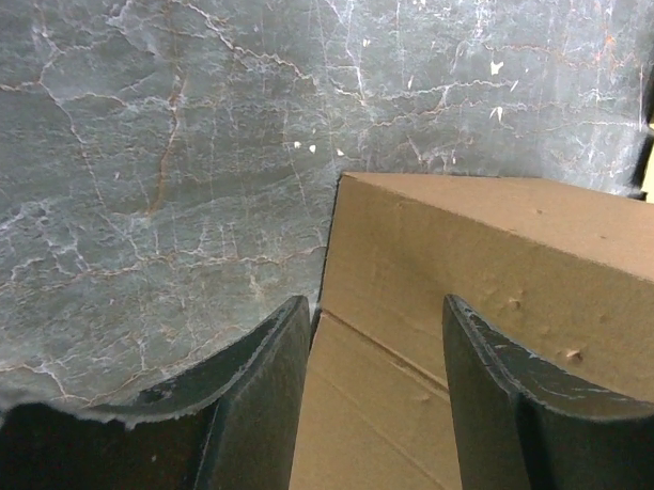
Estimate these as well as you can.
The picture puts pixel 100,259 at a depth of 143 millimeters.
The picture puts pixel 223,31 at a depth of 142 millimeters.
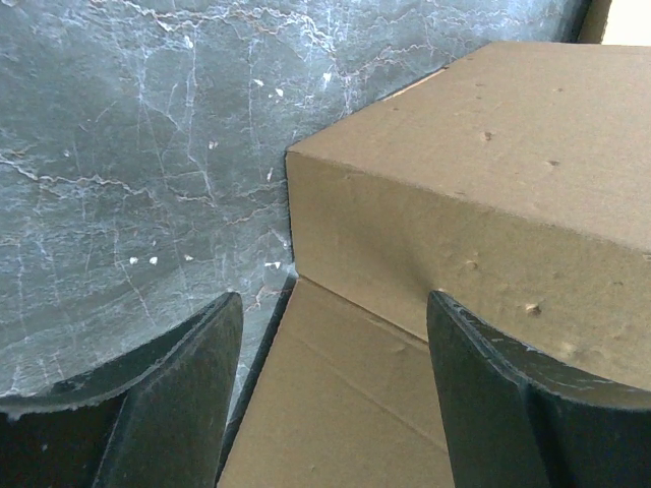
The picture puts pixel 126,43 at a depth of 123 millimeters.
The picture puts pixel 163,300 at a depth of 162 millimeters.
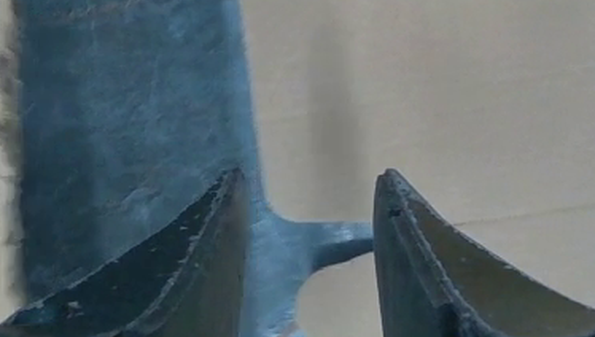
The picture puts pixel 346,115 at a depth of 210 millimeters.
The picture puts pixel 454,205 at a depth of 220 millimeters.
